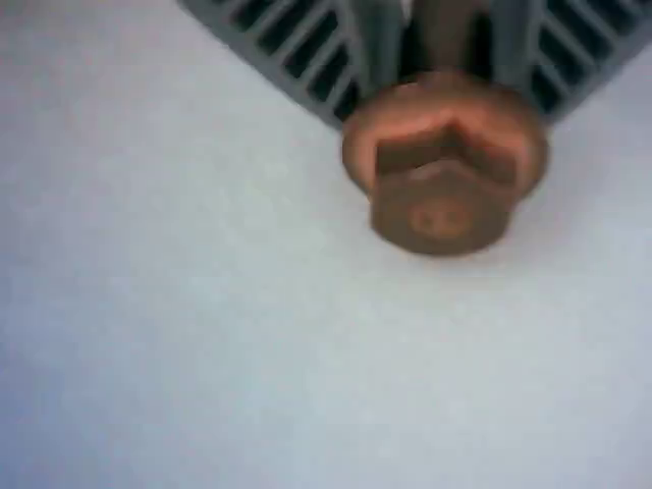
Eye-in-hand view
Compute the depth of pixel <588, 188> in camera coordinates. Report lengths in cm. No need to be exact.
That's 14 cm.
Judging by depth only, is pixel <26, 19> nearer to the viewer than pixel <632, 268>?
Yes
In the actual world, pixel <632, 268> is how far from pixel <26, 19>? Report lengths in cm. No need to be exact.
Approximately 19 cm.
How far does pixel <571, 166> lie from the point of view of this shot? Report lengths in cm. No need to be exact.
Somewhere near 13 cm.
